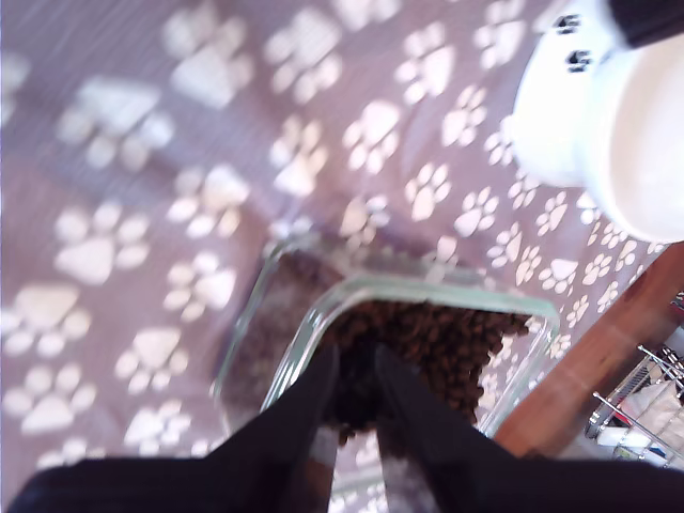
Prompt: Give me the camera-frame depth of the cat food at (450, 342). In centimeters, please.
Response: 29.5 cm

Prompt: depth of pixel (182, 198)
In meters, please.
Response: 0.190 m

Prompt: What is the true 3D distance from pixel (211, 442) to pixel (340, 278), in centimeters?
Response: 14.4 cm

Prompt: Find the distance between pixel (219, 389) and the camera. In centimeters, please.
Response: 24.6 cm

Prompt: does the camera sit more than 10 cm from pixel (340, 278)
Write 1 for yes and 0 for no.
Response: 1

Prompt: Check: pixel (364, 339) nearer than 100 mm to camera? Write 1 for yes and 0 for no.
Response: 0

